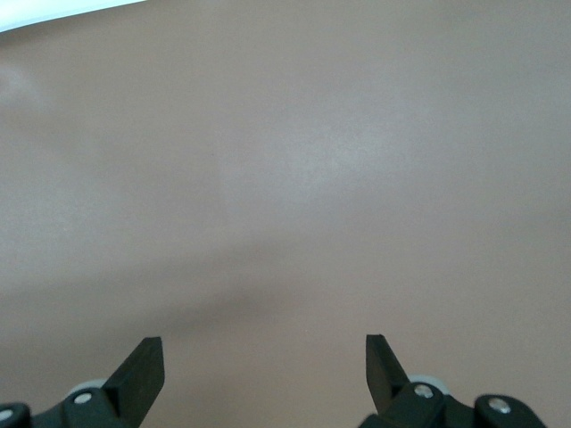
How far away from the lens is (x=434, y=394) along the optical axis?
103mm

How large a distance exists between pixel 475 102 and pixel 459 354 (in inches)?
17.99

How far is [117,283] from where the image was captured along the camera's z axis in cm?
61.7

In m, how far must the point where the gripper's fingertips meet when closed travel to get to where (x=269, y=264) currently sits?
0.455

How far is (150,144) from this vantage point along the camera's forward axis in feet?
1.975

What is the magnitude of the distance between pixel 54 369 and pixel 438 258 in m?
0.726

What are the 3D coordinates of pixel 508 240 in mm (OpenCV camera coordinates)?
(397, 45, 617)

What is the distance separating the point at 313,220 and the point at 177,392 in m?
0.403

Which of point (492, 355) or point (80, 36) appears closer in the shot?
point (80, 36)

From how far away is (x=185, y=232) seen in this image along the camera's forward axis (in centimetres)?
61.2

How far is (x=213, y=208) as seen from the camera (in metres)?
0.610

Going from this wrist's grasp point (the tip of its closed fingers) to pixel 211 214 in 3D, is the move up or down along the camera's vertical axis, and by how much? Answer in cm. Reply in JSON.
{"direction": "up", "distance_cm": 6.1}

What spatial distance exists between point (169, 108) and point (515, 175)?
62.2cm

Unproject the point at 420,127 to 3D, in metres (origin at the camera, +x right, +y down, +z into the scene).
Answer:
(0.233, -0.155, 0.604)

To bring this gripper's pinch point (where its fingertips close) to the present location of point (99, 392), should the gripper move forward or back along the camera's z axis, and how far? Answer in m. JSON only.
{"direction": "back", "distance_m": 0.060}

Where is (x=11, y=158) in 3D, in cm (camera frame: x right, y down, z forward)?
(-48.7, -10.1, 60.2)

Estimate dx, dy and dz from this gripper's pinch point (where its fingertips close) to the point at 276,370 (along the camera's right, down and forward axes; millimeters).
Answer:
(-11, 225, 466)

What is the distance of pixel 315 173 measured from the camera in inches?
23.93

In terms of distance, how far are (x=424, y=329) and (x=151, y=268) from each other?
50.7 centimetres

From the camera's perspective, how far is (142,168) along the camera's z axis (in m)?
0.605

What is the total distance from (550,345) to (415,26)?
627mm

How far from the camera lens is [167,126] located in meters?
0.600

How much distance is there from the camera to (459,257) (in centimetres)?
62.0
